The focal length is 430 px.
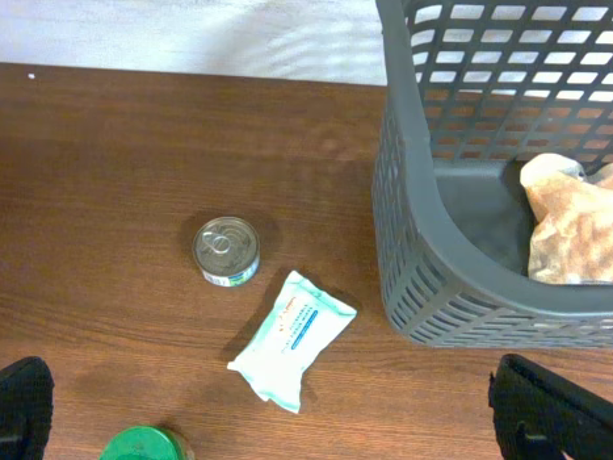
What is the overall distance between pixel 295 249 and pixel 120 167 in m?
0.264

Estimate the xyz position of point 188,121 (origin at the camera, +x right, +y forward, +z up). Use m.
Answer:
(-0.170, 0.605, 0.156)

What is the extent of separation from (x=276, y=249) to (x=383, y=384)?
0.194 metres

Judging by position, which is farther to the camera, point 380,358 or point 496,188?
point 496,188

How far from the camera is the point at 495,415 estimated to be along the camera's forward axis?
0.098m

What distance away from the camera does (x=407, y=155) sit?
24.4cm

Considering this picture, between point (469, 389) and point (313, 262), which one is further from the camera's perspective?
point (313, 262)

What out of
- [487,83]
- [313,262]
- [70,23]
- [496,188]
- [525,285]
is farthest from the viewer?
[70,23]

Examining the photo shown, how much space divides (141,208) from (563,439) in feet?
1.731

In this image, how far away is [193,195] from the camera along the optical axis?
0.547 m

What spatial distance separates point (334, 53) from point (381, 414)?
0.477 meters

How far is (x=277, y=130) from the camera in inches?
23.83

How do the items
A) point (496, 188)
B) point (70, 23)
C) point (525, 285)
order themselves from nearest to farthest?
point (525, 285), point (496, 188), point (70, 23)

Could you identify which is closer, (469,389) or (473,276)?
(473,276)

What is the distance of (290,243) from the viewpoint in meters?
0.522

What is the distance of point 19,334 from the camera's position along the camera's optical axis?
1.480ft

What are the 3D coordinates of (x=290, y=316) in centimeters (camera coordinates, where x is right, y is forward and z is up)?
(-1.7, 45.2, -9.1)

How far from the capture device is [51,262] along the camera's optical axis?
49.3 cm

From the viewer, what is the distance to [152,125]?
0.599 meters

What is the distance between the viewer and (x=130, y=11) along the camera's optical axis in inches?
22.27

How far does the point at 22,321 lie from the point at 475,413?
1.634 feet

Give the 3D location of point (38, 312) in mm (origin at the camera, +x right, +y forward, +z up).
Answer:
(-302, 464, -93)

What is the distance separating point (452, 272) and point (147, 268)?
382 mm
